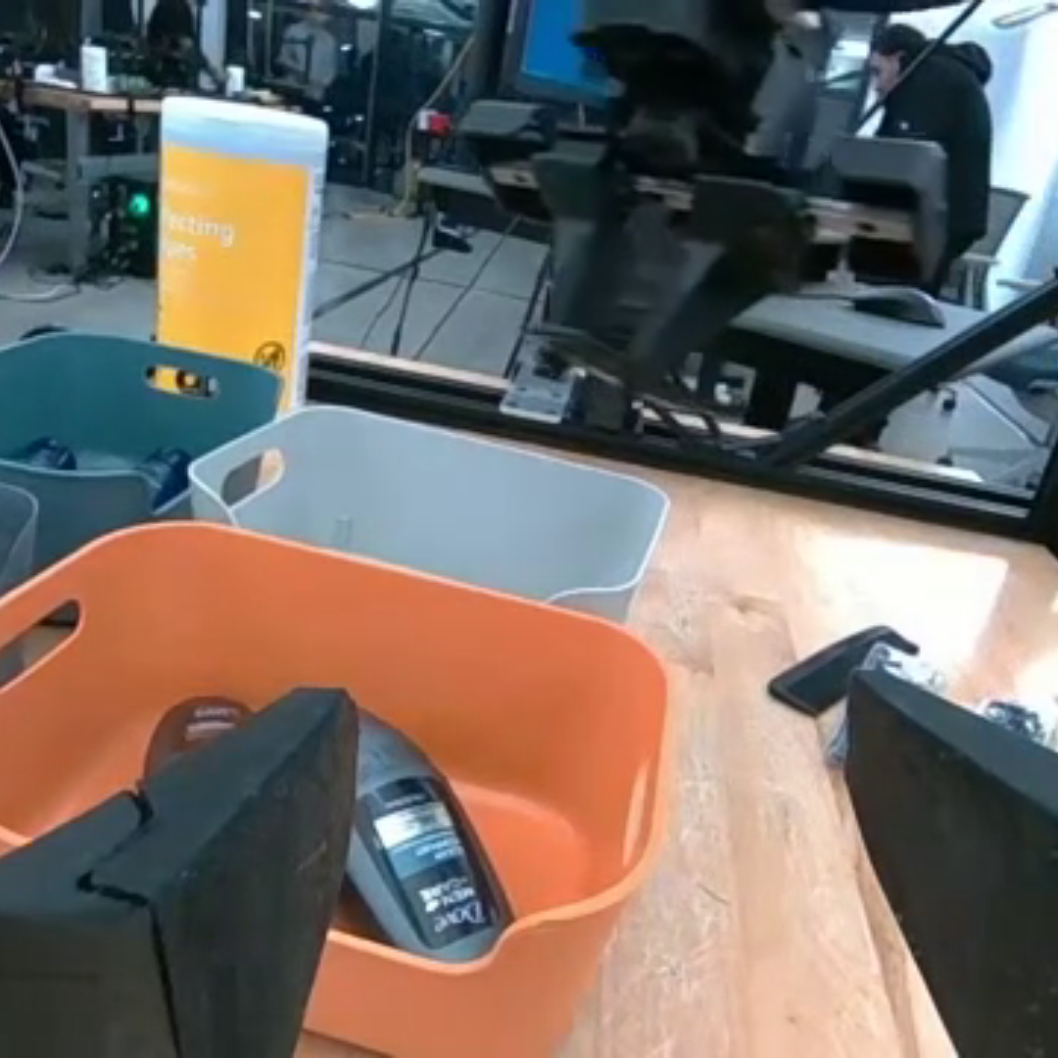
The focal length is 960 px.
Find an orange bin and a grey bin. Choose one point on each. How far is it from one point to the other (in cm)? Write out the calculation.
Orange bin: pixel (239, 615), depth ≈ 35.7 cm
Grey bin: pixel (492, 515), depth ≈ 50.3 cm
Offset across the image ≈ 10.1 cm
Depth offset = 50.3 - 35.7 = 14.6 cm
Total distance = sqrt(offset across the image^2 + depth offset^2) = sqrt(10.1^2 + 14.6^2) = 17.8 cm
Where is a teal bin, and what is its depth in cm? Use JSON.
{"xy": [127, 398], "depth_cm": 56.8}
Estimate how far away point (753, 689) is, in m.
0.47
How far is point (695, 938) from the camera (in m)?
0.32
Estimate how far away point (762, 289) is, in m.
0.33
